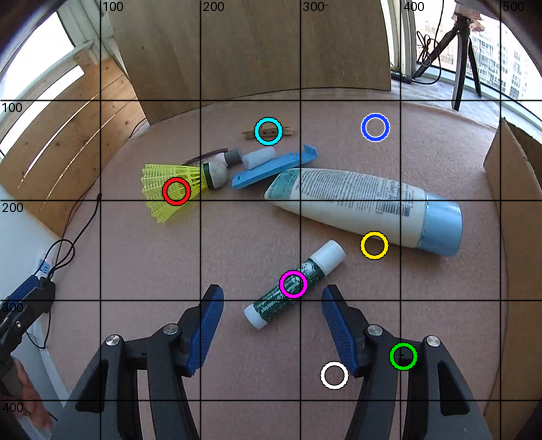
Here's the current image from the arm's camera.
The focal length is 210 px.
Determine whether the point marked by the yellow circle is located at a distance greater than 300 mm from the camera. nope
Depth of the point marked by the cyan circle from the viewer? 216 mm
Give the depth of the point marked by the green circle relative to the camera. 60 mm
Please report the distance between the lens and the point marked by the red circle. 173 mm
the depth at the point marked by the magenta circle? 118 mm
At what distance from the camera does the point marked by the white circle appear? 97 mm
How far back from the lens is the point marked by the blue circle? 190 mm
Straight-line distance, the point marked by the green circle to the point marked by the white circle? 52 mm
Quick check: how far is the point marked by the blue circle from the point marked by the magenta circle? 195 mm
